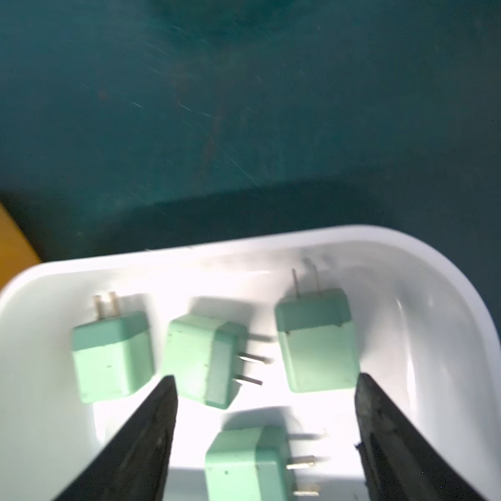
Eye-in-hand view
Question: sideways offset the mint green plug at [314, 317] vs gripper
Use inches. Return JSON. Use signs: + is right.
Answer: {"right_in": 1.1}

